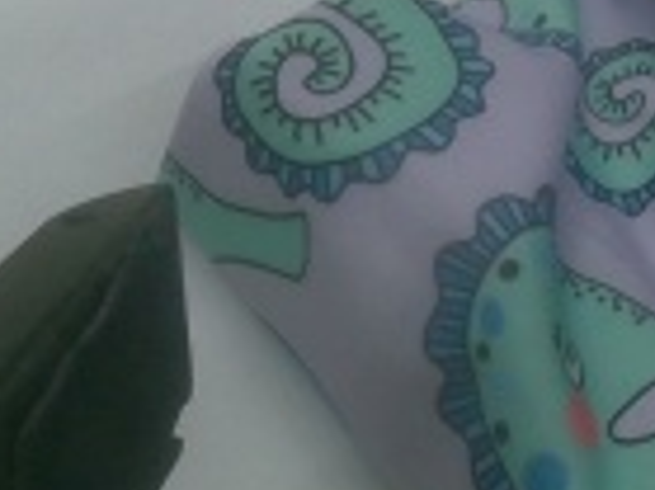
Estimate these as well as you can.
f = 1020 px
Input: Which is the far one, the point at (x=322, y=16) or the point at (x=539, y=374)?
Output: the point at (x=322, y=16)
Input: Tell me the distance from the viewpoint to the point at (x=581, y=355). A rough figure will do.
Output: approximately 14 cm
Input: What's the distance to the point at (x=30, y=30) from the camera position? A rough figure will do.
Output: approximately 20 cm
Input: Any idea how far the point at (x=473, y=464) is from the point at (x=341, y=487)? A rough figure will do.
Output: approximately 3 cm
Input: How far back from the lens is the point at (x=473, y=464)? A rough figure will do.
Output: approximately 13 cm
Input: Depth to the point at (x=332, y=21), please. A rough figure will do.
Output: approximately 16 cm
